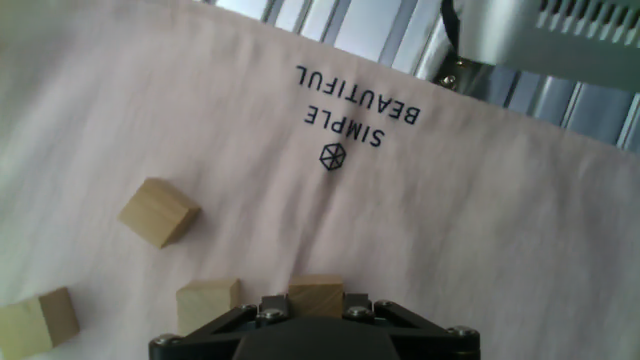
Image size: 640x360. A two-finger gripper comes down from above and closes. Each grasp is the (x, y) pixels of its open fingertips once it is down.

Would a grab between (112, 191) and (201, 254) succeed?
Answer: Yes

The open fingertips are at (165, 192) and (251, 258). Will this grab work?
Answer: No

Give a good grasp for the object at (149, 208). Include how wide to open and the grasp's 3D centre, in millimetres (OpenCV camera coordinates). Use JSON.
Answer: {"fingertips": [[130, 185], [200, 237]], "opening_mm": 54, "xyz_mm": [-97, 22, 279]}

